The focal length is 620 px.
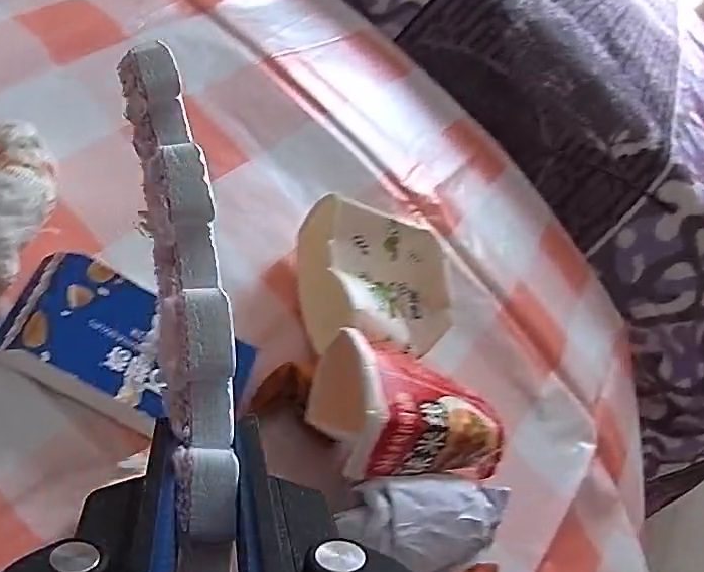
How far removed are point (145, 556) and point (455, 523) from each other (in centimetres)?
20.2

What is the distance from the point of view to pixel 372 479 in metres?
0.248

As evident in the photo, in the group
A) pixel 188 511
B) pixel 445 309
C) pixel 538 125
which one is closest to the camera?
pixel 188 511

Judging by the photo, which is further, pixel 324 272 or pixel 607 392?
pixel 607 392

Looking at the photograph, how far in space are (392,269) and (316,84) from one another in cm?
15.9

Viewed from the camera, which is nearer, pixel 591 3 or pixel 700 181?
pixel 700 181

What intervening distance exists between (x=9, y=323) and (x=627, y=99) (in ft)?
1.811

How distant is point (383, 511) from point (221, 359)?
0.158 m

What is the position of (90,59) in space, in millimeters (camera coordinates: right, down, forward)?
(-150, -136, 327)

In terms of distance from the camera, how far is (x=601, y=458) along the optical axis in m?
0.400

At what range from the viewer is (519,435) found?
0.360 metres

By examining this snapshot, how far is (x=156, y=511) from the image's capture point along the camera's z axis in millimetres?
86

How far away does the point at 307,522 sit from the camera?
90mm

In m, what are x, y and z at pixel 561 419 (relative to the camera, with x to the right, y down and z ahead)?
(0.139, 0.084, 0.381)

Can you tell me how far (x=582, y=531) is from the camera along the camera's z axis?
1.152 ft

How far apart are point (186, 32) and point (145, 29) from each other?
29mm

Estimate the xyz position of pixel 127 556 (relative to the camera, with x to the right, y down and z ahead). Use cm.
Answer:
(-2.9, 3.8, 7.6)

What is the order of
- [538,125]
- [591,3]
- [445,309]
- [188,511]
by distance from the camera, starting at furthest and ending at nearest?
[591,3], [538,125], [445,309], [188,511]

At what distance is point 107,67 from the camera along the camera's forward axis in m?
0.332

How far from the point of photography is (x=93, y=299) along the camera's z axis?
24.0 cm

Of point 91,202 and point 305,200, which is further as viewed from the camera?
point 305,200

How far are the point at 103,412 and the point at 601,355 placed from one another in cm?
37.0

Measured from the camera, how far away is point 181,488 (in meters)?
0.096
